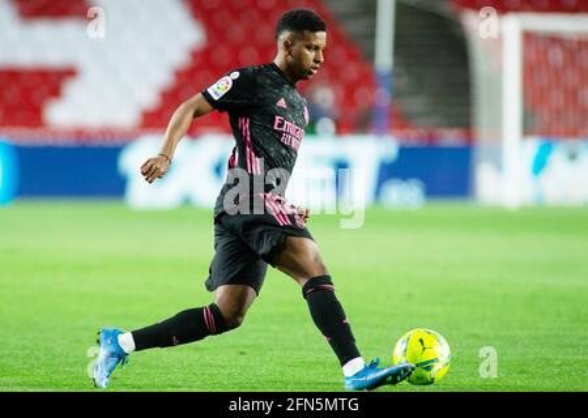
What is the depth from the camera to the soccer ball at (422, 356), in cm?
1296.9
